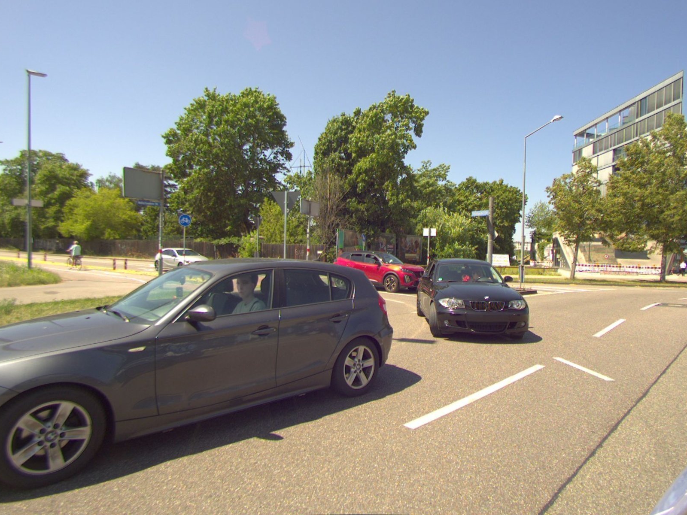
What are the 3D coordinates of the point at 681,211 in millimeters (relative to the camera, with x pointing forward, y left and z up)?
(29230, -23954, 3149)

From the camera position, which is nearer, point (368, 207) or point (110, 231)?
point (368, 207)

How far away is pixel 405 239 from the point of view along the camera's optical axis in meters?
42.9

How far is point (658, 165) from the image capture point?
1213 inches

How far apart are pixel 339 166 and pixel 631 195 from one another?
79.6 feet

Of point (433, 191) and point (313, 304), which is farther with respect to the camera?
point (433, 191)

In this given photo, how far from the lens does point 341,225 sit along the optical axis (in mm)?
37824

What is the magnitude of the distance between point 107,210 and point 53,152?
22.9 meters

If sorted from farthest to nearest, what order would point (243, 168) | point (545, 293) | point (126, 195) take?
point (243, 168) > point (545, 293) > point (126, 195)

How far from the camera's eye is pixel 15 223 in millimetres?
63788

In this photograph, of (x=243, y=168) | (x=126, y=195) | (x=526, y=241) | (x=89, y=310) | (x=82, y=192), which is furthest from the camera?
(x=82, y=192)

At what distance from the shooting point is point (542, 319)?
9.70m

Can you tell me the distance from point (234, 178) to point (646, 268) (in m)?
52.3

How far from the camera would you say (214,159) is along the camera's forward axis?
49742 millimetres

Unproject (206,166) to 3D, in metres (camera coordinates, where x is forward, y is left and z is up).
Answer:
(48.28, 15.29, 9.85)

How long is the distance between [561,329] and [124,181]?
15185 millimetres

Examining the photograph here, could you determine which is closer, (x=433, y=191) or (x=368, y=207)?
(x=368, y=207)

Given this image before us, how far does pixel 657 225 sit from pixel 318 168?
28733mm

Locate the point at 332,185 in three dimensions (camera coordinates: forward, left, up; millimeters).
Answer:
(38044, 979, 6168)

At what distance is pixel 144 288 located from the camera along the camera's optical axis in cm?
435

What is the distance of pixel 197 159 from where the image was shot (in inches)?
1879

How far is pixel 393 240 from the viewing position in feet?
136

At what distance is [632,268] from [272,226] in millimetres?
46629
